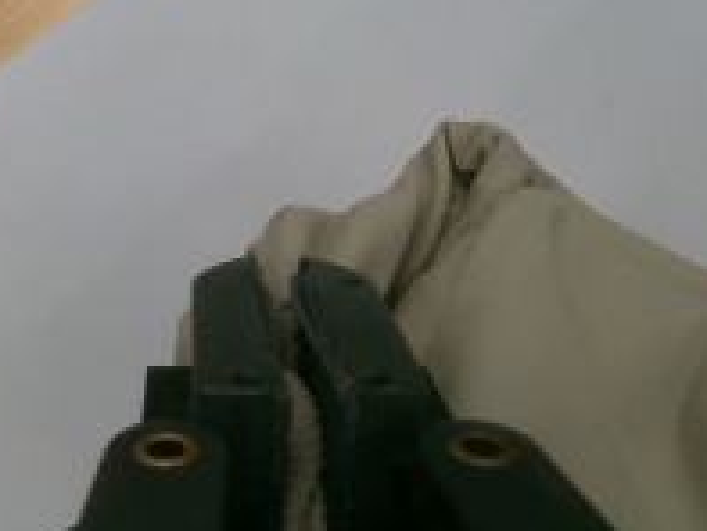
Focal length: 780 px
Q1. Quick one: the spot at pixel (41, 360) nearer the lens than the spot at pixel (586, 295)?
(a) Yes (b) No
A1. b

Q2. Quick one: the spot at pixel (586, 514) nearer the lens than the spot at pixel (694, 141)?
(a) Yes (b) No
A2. a

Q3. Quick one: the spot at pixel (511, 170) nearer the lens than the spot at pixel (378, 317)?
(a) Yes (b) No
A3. b

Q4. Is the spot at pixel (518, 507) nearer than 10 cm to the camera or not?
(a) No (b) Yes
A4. b

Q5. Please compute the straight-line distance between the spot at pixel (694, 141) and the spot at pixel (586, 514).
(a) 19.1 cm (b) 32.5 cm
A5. b

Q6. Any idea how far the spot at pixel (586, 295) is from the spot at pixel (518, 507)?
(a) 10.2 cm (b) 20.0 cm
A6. a

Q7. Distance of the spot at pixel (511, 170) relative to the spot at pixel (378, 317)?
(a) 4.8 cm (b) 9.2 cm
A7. b

